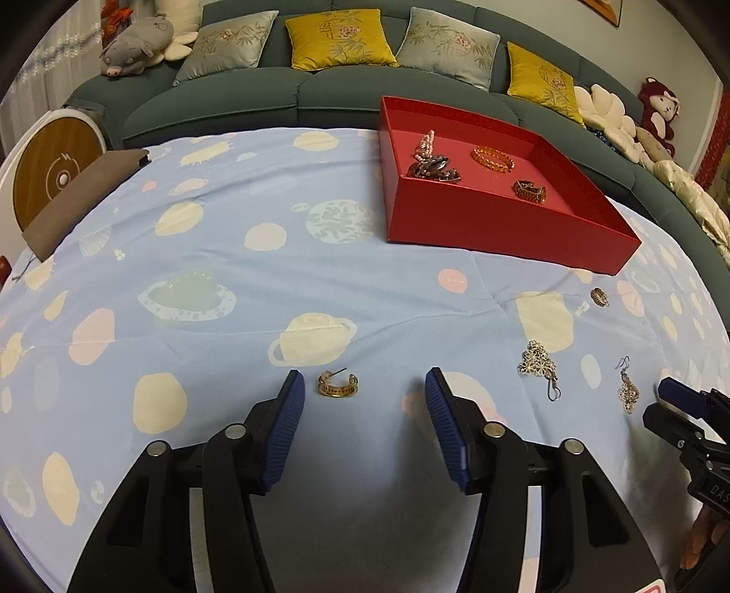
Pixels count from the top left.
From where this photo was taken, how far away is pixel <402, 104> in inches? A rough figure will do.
The z-distance from the camera to pixel <402, 104> is 11 in.

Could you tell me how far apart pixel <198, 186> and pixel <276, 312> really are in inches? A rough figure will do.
Between pixel <198, 186> and pixel <276, 312>, the distance is 7 in.

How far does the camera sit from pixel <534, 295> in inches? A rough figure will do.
The camera is separated from pixel <534, 295> by 7 in.

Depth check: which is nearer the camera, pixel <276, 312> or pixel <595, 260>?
Out of pixel <276, 312> and pixel <595, 260>, closest to the camera is pixel <276, 312>.

